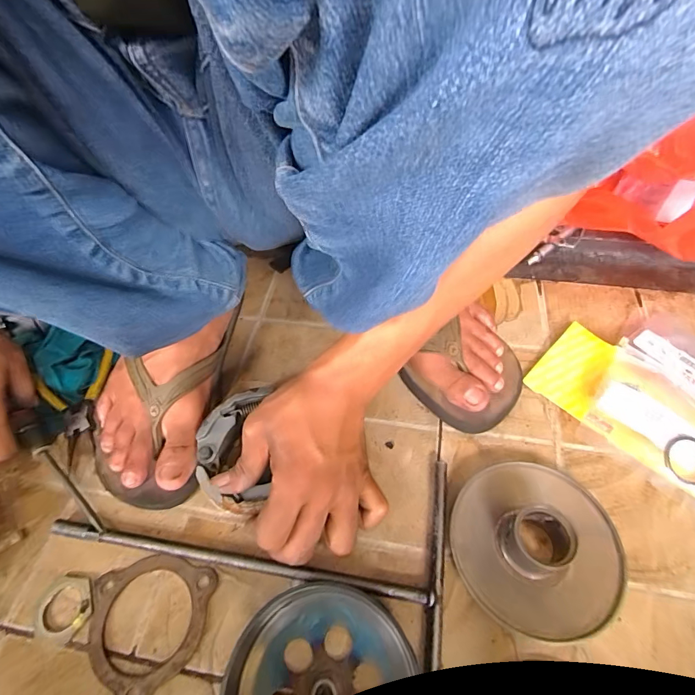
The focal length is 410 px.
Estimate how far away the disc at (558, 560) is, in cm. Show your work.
Edge pixels: (538, 464), (538, 640)
Physical size ~ 12.6 cm
Size in the image = 640 - 464 = 176 px
Distance from the camera = focal length * physical size / size in the image = 410 * 12.6 / 176 = 29.4 cm
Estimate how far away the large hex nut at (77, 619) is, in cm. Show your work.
Edge pixels: (64, 575), (64, 645)
Physical size ~ 5.1 cm
Size in the image = 645 - 575 = 70 px
Distance from the camera = focal length * physical size / size in the image = 410 * 5.1 / 70 = 29.9 cm
